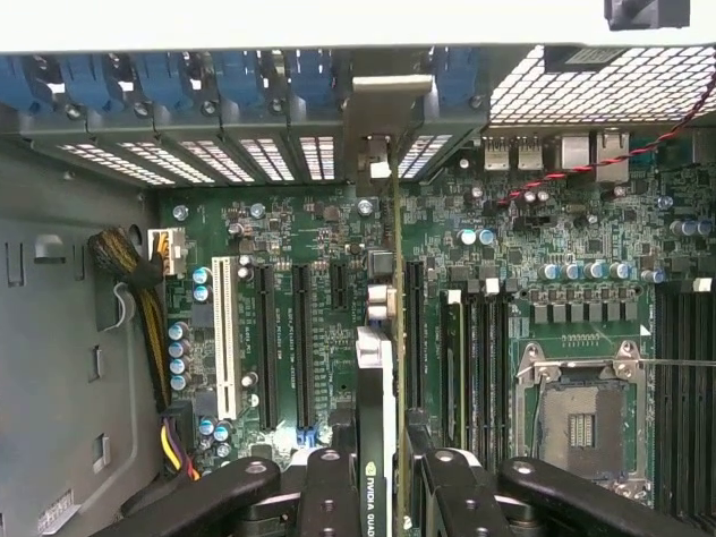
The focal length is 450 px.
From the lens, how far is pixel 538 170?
0.781 feet

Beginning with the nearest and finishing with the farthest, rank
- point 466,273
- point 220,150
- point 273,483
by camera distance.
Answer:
point 273,483
point 220,150
point 466,273

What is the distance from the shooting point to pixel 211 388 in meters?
0.24

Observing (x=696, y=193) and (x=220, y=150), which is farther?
(x=696, y=193)

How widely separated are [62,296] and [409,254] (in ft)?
0.53

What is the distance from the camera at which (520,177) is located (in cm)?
24.2

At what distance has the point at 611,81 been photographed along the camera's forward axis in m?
0.16

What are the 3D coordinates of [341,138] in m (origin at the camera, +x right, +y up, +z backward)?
(-0.006, 0.044, -0.153)

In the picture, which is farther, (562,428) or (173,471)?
(562,428)

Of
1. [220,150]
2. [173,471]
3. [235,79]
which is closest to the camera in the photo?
[235,79]

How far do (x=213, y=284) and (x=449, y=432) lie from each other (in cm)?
15.1

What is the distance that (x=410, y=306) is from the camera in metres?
0.24

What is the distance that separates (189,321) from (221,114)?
0.458 ft

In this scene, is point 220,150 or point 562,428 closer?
point 220,150

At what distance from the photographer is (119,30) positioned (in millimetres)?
92

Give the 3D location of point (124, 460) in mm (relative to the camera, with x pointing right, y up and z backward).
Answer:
(-109, -90, -204)

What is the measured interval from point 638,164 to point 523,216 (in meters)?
0.07

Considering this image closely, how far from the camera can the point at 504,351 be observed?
0.25 metres

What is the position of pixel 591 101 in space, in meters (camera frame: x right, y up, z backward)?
(0.095, 0.068, -0.181)

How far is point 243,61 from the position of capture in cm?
11.8

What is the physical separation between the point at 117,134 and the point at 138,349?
0.12 m

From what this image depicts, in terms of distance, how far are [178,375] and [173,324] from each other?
2.8cm

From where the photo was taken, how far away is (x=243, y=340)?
24.2 cm
